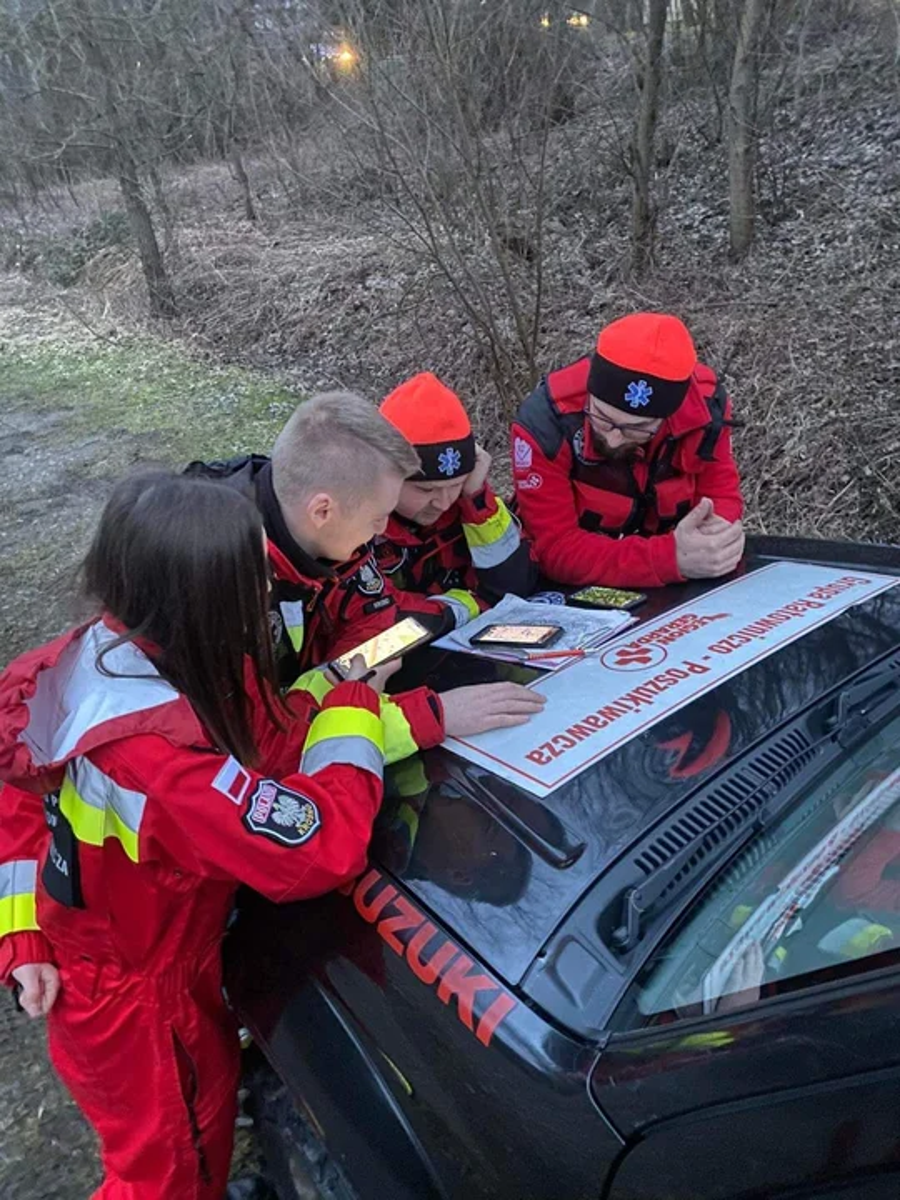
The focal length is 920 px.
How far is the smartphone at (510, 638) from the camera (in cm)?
206.4
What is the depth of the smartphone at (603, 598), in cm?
227.7
